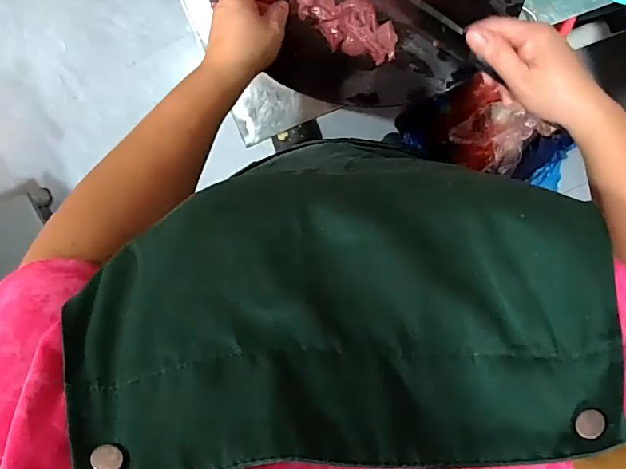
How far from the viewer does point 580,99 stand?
0.31 m

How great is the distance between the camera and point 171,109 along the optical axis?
0.36 metres

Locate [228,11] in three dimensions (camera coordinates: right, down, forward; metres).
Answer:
(-0.074, -0.195, 0.396)

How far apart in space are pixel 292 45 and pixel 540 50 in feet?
0.85

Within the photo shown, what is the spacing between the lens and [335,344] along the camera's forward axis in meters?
0.18

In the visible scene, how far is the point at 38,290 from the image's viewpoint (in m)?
0.26

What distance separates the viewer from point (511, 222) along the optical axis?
20.7 cm

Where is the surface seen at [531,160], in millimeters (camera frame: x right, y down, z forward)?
(423, -135, 877)

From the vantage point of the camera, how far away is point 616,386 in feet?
0.55

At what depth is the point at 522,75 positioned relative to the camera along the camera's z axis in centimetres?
32.4

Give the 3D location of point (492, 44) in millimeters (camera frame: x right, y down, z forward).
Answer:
(135, -138, 327)

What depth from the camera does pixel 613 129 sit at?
30.4cm

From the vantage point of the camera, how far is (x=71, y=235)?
30.7cm
